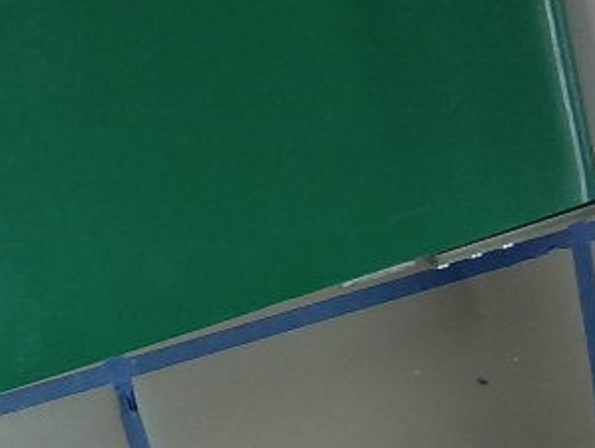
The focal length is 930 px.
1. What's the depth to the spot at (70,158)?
34.7 cm
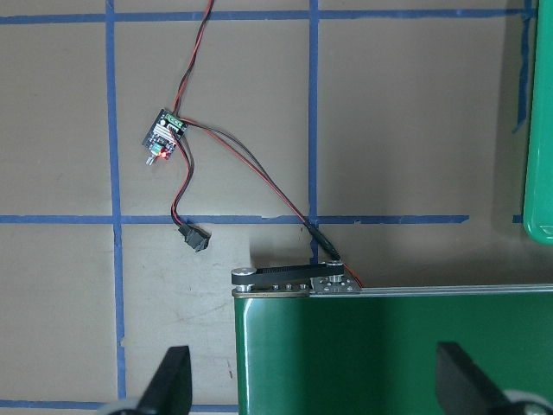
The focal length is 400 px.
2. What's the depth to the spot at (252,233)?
48.7 cm
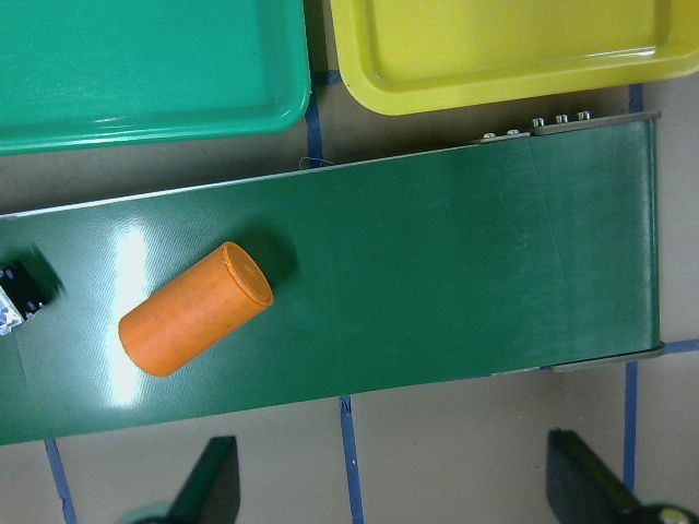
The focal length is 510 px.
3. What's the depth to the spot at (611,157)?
31.0 cm
